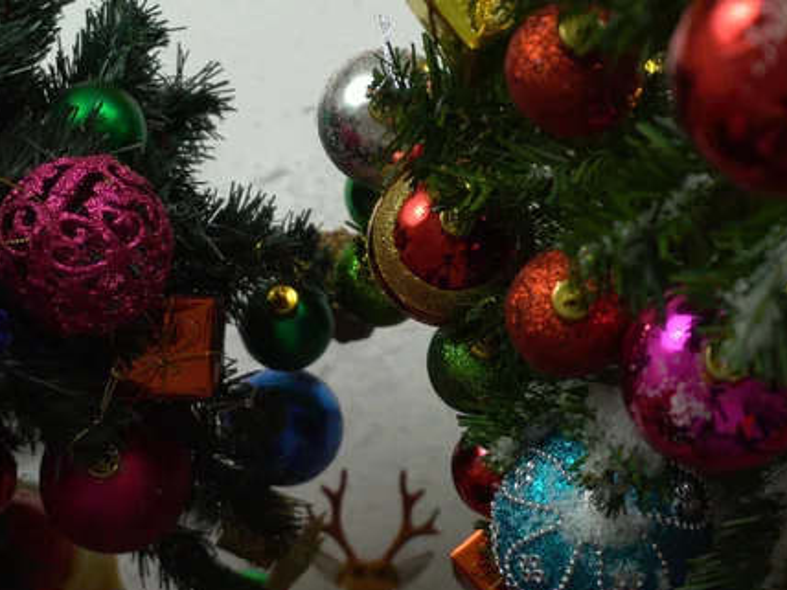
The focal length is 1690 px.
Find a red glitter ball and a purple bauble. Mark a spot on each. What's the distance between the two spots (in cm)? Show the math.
Red glitter ball: at (83, 245), depth ≈ 56.1 cm
Purple bauble: at (705, 399), depth ≈ 46.6 cm
Offset in the image plane ≈ 19.7 cm
Depth offset = 56.1 − 46.6 = 9.5 cm
Distance = √(offset in the image plane² + depth offset²) = √(19.7² + 9.5²) = 21.9 cm
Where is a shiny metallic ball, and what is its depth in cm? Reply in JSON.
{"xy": [353, 120], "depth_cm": 67.8}
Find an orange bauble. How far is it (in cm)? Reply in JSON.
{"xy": [561, 320], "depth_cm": 49.6}
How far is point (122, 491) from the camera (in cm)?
63.5
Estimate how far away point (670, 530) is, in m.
0.54
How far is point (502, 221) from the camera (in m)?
0.59
